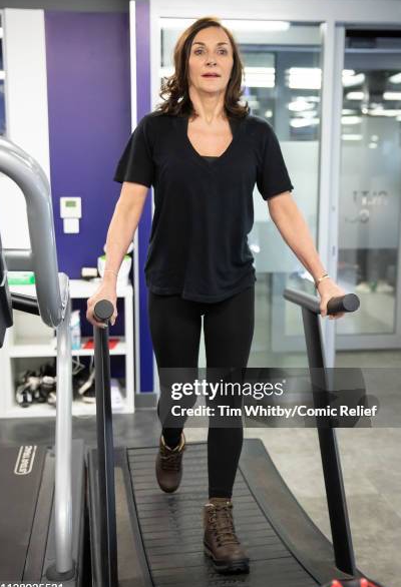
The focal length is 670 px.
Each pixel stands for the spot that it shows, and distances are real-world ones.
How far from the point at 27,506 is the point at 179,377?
2.66 feet

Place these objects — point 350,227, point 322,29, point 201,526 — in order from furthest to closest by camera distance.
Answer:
1. point 350,227
2. point 322,29
3. point 201,526

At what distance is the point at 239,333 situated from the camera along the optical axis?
7.25 ft

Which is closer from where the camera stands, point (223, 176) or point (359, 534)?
point (223, 176)

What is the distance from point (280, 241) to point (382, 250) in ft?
5.15

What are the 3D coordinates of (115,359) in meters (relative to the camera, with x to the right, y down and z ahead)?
(-0.59, 0.46, 4.73)

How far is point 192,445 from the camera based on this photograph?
331cm

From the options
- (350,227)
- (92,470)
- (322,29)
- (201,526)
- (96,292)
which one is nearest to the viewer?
(96,292)

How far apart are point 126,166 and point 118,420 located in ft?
7.82

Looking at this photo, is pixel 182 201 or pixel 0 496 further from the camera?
pixel 0 496

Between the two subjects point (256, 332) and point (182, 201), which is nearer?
point (182, 201)

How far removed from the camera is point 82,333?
4676 mm

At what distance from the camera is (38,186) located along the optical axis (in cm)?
123

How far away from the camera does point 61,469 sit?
6.66 feet

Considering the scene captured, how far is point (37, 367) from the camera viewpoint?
468 centimetres

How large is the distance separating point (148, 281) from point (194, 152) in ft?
1.51

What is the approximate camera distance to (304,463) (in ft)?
11.7

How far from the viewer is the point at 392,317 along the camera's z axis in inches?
229

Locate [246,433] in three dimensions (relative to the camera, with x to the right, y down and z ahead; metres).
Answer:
(0.28, 0.86, 4.13)

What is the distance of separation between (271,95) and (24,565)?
337 cm

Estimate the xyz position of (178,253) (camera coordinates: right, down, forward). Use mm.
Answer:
(-70, -128, 2180)

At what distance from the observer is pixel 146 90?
411cm

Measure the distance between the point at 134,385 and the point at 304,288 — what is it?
1345 mm
